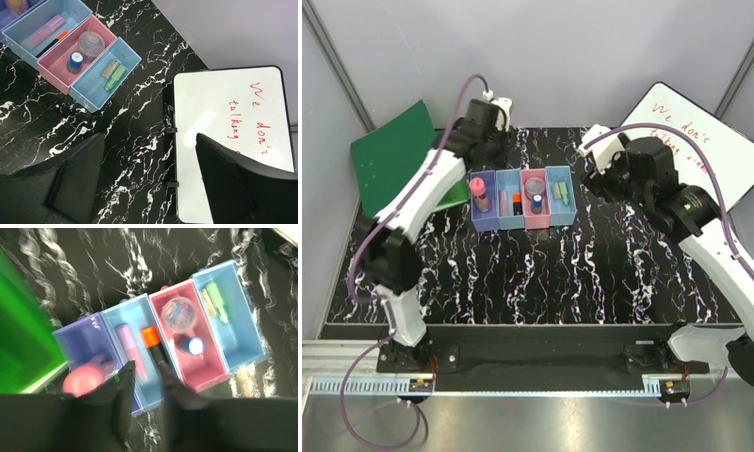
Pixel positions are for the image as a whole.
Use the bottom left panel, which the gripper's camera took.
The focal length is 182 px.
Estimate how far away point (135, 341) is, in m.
0.35
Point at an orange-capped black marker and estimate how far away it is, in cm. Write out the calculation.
Pixel: (150, 337)
Endpoints: (147, 328), (160, 361)
Span in pixels = √((160 − 147)² + (361 − 328)²) = 35 px
Physical span ≈ 6.7 cm
Depth = focal length × physical span / span in pixels = 182 × 6.7 / 35 = 34.8 cm
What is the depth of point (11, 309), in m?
0.33
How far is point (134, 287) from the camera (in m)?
0.35
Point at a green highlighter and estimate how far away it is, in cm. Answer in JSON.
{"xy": [219, 300], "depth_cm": 34.3}
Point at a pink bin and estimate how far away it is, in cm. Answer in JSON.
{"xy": [211, 368], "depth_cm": 33.6}
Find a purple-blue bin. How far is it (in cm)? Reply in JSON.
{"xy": [84, 340], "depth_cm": 34.4}
